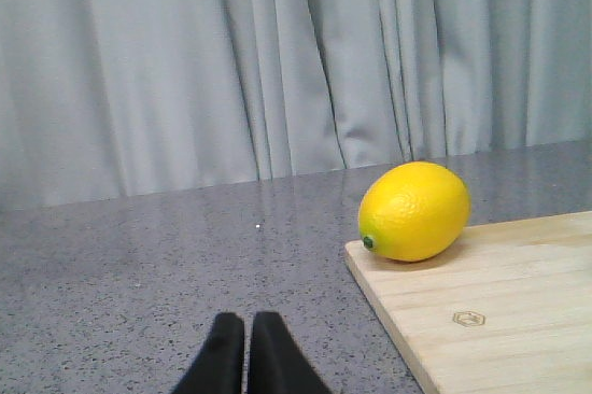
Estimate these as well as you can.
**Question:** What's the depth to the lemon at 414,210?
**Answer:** The depth is 35.2 centimetres.

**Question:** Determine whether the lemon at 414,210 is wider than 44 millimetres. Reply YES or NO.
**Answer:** YES

